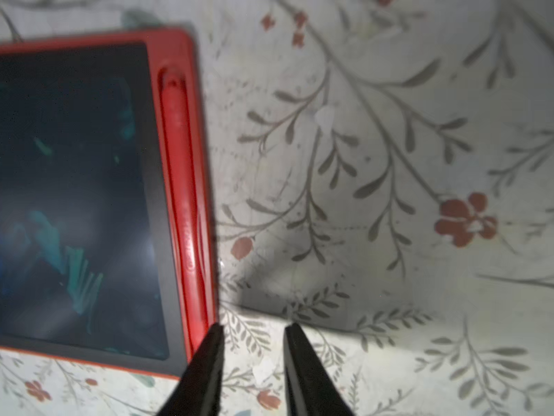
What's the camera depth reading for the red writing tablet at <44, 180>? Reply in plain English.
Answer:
About 9.0 centimeters.
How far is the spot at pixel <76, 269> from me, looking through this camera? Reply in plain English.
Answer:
The spot at pixel <76, 269> sits about 10.2 centimeters away.
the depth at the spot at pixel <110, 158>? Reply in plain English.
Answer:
It's roughly 8.5 centimeters from the lens.
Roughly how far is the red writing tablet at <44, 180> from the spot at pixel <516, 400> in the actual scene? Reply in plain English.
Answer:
About 21.2 centimeters, straight-line.
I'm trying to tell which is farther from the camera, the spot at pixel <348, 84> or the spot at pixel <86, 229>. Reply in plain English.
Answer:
The spot at pixel <86, 229> is the more distant one.
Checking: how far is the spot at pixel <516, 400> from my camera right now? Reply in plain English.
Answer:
About 10.4 centimeters from the camera.
